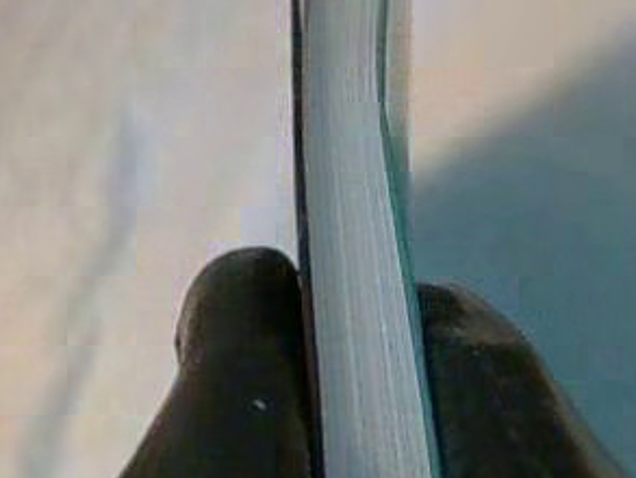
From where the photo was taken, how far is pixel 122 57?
1.686 feet

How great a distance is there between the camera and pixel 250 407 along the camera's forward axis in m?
0.065

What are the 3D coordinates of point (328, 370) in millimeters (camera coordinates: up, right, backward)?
(-10, 1, -70)

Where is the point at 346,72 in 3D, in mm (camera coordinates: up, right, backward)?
(17, 3, -92)

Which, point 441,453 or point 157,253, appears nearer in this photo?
point 441,453

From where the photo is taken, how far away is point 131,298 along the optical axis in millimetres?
350

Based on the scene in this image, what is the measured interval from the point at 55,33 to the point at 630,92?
1.673ft

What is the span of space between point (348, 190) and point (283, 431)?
2.6 centimetres

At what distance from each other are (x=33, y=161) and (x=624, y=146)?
0.391 metres

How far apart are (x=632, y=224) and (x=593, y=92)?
0.046m

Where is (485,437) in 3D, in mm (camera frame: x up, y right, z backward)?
(-14, 12, -64)

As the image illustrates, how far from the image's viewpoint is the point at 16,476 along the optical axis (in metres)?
0.340

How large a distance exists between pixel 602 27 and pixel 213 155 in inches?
6.78

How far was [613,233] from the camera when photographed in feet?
0.682

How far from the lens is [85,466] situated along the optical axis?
311 mm

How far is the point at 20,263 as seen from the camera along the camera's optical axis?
1.468ft

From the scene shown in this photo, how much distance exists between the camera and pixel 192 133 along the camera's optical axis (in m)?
0.391

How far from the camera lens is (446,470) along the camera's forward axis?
0.212ft

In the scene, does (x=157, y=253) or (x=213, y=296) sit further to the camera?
(x=157, y=253)
